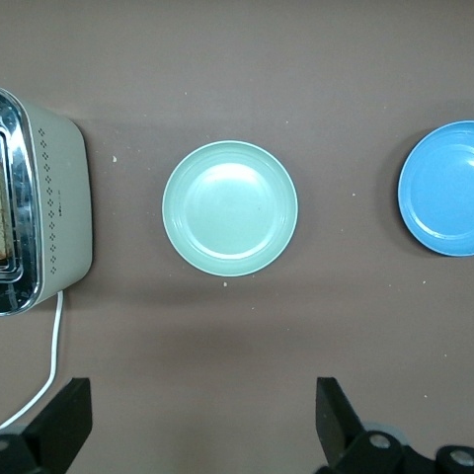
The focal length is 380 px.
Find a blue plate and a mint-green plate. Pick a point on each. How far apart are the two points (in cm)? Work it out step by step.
Blue plate: at (465, 189), depth ~ 56.8 cm
Mint-green plate: at (228, 207), depth ~ 57.7 cm
Difference in the image plane ~ 35.6 cm
Depth difference = 57.7 - 56.8 = 0.9 cm
Total distance = sqrt(difference in the image plane**2 + depth difference**2) = sqrt(35.6**2 + 0.9**2) = 35.6 cm
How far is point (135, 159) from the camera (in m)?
0.574
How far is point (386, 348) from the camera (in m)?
0.611
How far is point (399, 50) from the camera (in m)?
0.555
